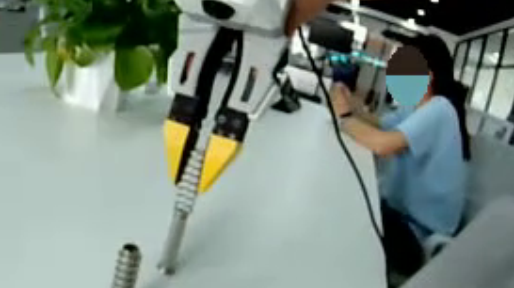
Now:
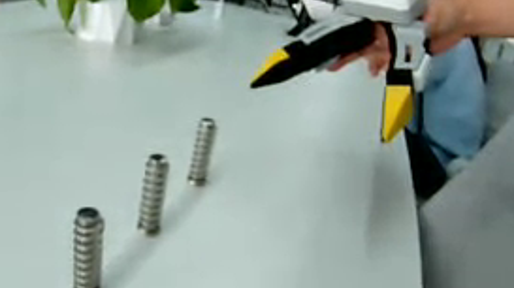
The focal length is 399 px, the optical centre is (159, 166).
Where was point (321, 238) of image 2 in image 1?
out of view
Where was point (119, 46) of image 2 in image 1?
[103, 114]
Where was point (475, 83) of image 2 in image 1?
[456, 158]
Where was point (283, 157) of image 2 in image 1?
[256, 241]
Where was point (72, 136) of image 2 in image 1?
[49, 208]
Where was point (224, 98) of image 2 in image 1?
hidden
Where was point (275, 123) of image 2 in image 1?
[251, 205]
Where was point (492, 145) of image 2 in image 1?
[465, 234]
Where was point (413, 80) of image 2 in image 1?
moved
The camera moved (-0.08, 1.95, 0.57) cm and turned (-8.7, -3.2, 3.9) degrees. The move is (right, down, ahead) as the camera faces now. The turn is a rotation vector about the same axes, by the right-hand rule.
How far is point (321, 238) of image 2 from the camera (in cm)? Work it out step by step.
In image 1: out of view, so can't triangulate
Depth ≈ 29.7 cm
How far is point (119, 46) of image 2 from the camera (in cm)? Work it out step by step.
In image 1: (103, 114)
Lens distortion: too large to triangulate
Depth ≈ 75.0 cm
